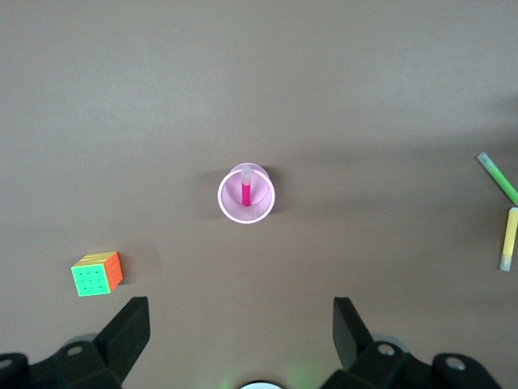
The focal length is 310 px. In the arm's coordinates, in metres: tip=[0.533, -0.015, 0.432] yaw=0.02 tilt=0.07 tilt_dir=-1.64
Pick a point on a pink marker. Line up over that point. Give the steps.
Pink marker: at (247, 172)
Spot straight below the gripper: (257, 195)
Error right in the picture ≈ -0.012 m
Error up in the picture ≈ 0.050 m
Picture right, in the arm's axes = (cos(yaw), sin(yaw)) = (cos(0.02), sin(0.02)) = (1.000, 0.020)
Picture up, in the arm's axes = (-sin(yaw), cos(yaw)) = (-0.020, 1.000)
Move = error right × picture right + error up × picture up = -0.012 × (1.000, 0.020) + 0.050 × (-0.020, 1.000) = (-0.013, 0.050) m
Target = tip + move = (0.533, -0.015) + (-0.013, 0.050) = (0.520, 0.035) m
Length of the move = √((-0.013)² + 0.050²) = 0.052 m
Lined up to begin with (within 0.02 m)? 0.052 ≥ 0.02, so no
